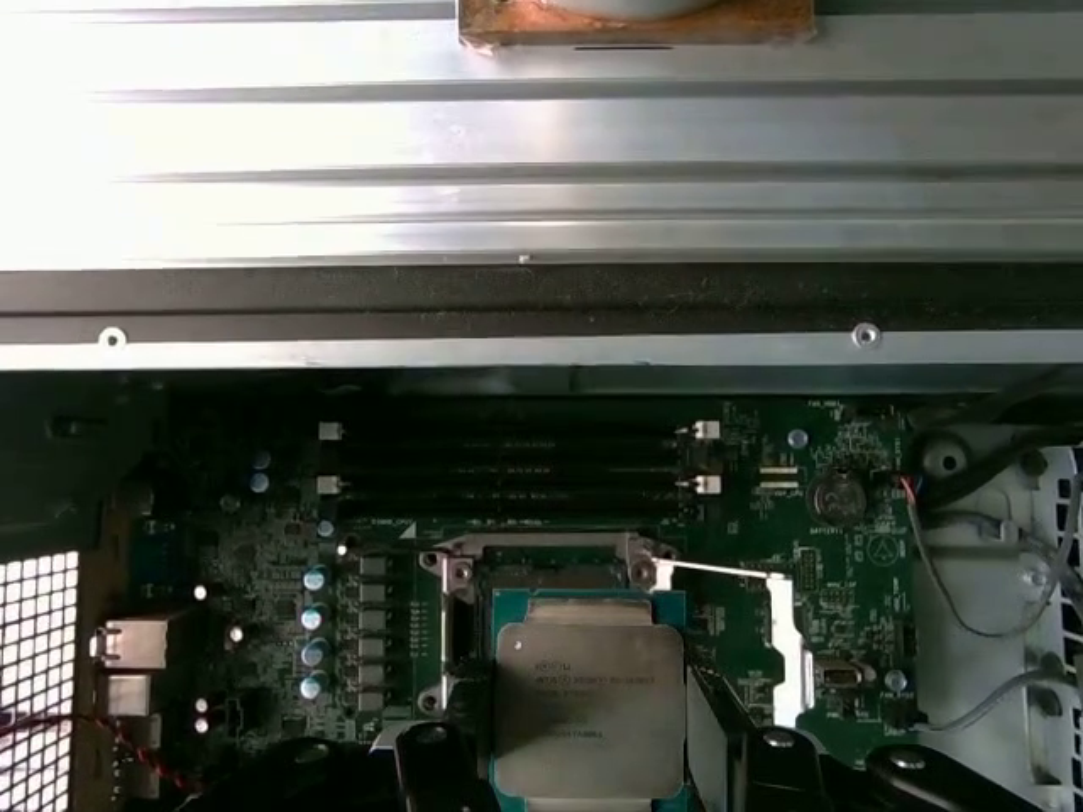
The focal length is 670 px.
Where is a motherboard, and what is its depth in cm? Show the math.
Location: (359, 542)
Edges: (131, 582), (911, 587)
Size in the image = √((911 - 131)² + (587 - 582)²) = 780 px
Physical size ≈ 30.6 cm
Distance from the camera = focal length × physical size / size in the image = 670 × 30.6 / 780 = 26.3 cm
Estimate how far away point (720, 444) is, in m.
0.268
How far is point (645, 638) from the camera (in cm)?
15.0
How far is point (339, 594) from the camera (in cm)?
26.4
